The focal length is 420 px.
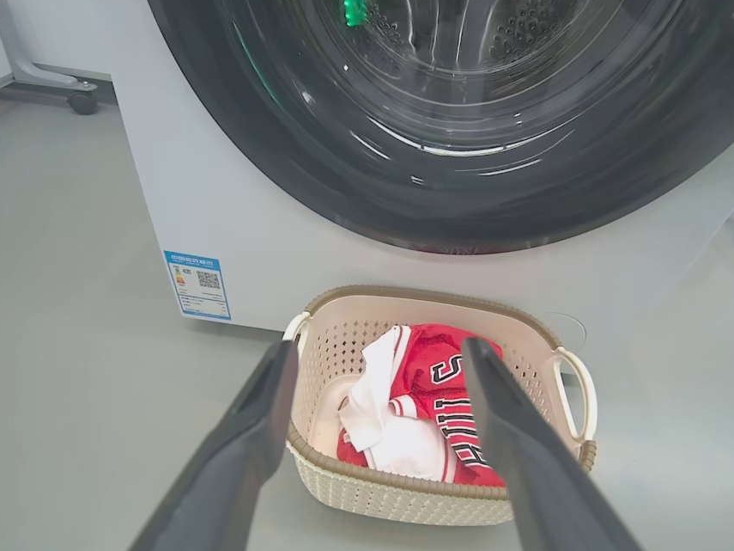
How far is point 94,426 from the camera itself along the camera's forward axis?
1.388 feet

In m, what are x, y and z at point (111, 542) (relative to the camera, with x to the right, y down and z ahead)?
(-0.231, 0.241, 0.355)

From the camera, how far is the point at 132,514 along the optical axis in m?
0.374

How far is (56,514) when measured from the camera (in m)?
0.358

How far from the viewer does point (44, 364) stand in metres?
0.454

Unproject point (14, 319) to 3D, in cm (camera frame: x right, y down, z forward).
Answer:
(-41.4, 5.1, 48.2)

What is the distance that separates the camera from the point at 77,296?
0.528 meters

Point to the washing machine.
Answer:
(235, 234)

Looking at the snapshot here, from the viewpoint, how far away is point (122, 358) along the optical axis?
1.600 feet

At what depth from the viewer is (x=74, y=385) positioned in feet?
1.467

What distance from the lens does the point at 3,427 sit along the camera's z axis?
1.304ft
